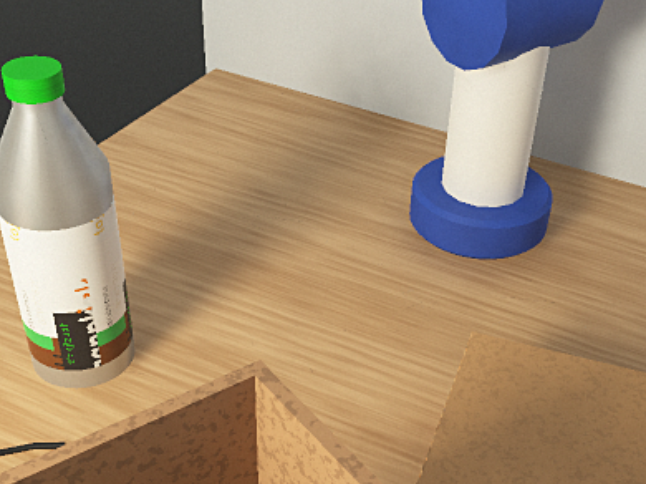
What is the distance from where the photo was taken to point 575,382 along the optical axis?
0.54m

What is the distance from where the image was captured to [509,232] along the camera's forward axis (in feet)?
2.33

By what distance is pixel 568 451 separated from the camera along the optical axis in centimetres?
49.0

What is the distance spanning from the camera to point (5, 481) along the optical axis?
318 mm

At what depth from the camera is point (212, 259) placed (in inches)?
28.28

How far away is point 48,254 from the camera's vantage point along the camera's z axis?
542mm
